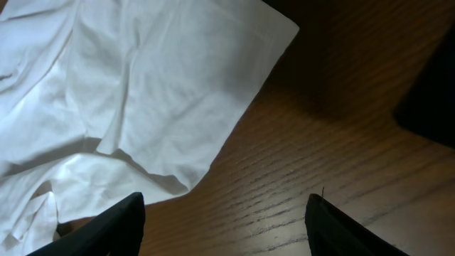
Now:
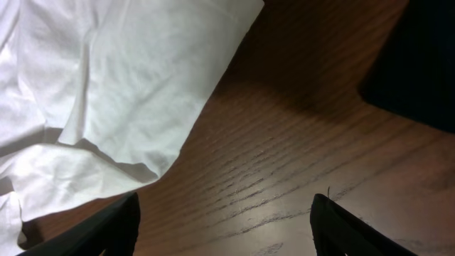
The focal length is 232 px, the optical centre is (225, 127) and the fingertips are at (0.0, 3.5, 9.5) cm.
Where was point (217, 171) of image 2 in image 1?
[246, 187]
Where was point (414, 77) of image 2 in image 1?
out of view
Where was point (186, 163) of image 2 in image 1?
[215, 178]
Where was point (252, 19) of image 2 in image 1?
[286, 43]
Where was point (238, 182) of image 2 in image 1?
[266, 199]
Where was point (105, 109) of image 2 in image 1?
[141, 122]
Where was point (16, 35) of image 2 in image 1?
[67, 53]
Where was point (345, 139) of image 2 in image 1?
[378, 163]
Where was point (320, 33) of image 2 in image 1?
[354, 58]
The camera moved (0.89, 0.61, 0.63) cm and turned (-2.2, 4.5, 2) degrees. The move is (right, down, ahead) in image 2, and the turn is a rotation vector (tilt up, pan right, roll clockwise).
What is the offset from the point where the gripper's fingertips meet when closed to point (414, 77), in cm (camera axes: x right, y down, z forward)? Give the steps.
Match in image 1: out of view, so can't triangulate
Depth ≈ 12.0 cm
Right of the camera ≈ 10.0 cm
Down from the camera ≈ -2.6 cm
From the fingertips = (right, down, depth) - fingertips = (10.0, -2.6, 12.0) - (0.0, 3.5, 9.5) = (10.0, -6.1, 2.5) cm
Would closing now pinch that exact spot? no
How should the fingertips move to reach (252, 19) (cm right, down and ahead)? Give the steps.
Match in image 1: (286, 43)
Lens distortion: small
Corrected for the turn = (286, 43) rotated by (2.2, -4.5, -2) degrees = (265, 33)
Disparity in y = 33 - 19 = 14 px
Pixels from centre = 33 - 127 = -94 px
Depth = (focal length × move down - pixels from centre × move ahead) / disparity = (232 × 0.61 - (-94) × 0.63) / 14 = (141.52 - (-59.22)) / 14 = 200.74 / 14 = 14.3 cm
Right of the camera = (x - centre x) × depth / focal length = (252 - 225) × 14.3 / 232 = 1.7 cm
Down from the camera = (y - centre y) × depth / focal length = (19 - 127) × 14.3 / 232 = -6.7 cm
From the fingertips = (right, down, depth) - fingertips = (1.7, -6.7, 14.3) - (0.0, 3.5, 9.5) = (1.7, -10.2, 4.8) cm
Would closing now pinch that exact spot? no
